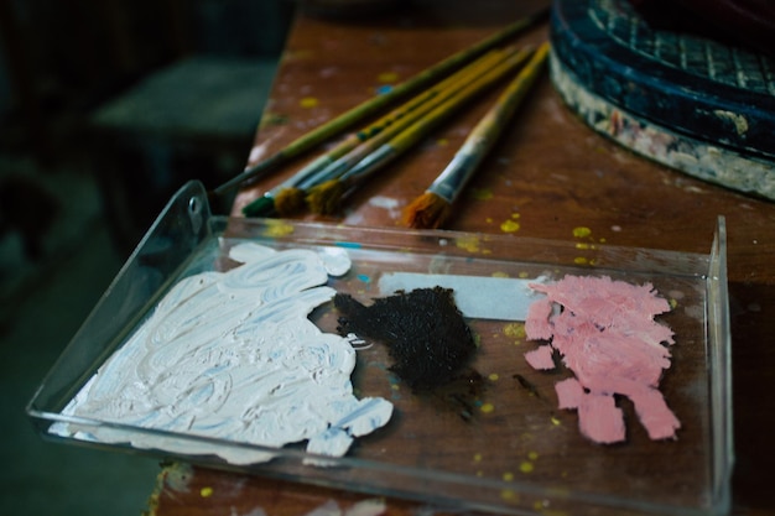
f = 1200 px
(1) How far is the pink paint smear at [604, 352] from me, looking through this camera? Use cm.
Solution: 51.8 cm.
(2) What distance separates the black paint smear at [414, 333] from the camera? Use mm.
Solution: 533 mm.
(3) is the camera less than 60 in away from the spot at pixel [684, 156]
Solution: Yes.
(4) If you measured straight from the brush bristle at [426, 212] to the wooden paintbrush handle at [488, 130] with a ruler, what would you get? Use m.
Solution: 0.100 m.
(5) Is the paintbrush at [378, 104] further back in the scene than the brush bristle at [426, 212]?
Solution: Yes.
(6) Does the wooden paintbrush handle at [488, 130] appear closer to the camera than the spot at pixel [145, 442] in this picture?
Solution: No.
